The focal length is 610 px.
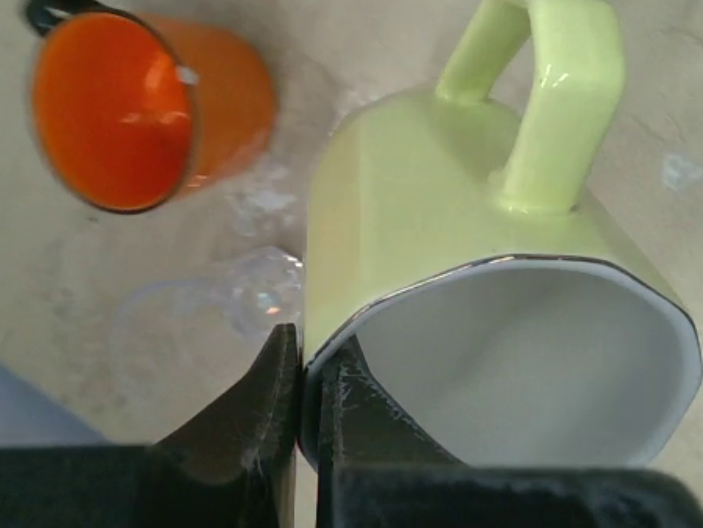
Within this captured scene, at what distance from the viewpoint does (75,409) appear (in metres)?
0.443

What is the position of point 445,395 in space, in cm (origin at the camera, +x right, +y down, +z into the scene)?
(2.6, 3.7, 17.2)

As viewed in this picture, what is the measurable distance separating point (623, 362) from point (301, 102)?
22.6 cm

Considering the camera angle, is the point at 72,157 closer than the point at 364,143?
No

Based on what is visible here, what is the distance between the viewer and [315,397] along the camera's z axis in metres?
0.109

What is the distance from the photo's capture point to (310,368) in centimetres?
11.3

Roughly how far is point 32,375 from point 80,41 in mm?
278

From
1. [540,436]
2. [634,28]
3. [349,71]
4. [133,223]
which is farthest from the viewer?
[133,223]

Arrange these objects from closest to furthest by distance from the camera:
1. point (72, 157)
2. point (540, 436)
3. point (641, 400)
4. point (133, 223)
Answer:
1. point (641, 400)
2. point (540, 436)
3. point (72, 157)
4. point (133, 223)

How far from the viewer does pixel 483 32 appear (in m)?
0.136

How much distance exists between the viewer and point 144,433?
0.426 meters

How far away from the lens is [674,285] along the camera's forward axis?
0.937 ft

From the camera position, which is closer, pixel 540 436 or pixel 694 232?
pixel 540 436

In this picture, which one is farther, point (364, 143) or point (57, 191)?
point (57, 191)

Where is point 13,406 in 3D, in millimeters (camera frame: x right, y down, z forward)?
(-258, 109, 466)

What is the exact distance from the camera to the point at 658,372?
13.1 centimetres

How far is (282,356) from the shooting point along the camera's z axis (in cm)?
11.8

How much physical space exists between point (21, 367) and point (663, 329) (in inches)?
17.82

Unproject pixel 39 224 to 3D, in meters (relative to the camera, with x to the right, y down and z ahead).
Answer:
(-0.208, -0.026, 0.404)

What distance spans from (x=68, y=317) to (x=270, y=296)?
15.9 centimetres

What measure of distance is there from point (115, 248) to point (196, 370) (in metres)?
0.094

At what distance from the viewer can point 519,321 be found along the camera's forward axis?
168mm

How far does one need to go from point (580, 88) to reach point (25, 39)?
374mm
